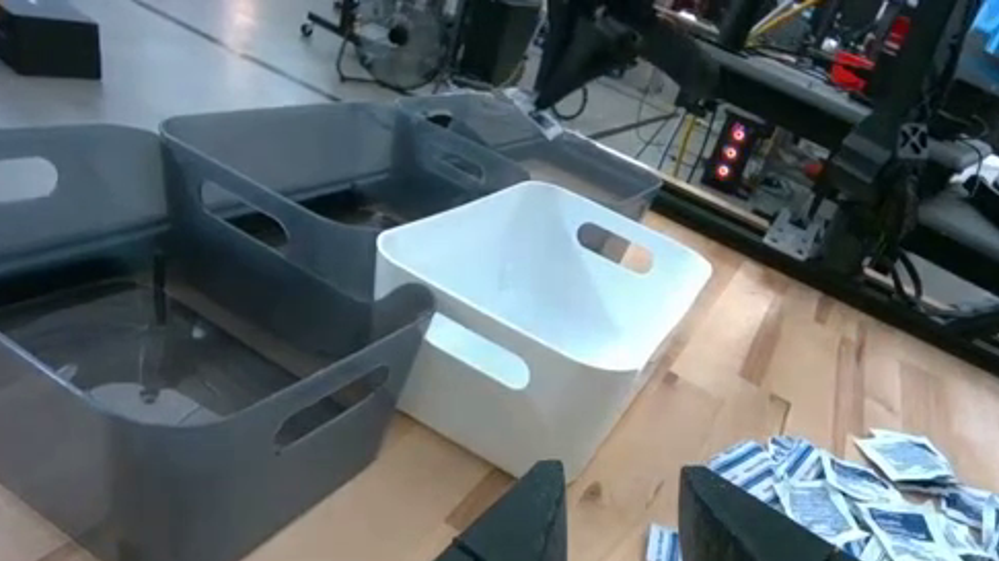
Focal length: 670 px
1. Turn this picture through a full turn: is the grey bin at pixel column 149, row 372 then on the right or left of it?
left
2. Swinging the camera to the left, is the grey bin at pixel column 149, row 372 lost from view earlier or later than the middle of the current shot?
later
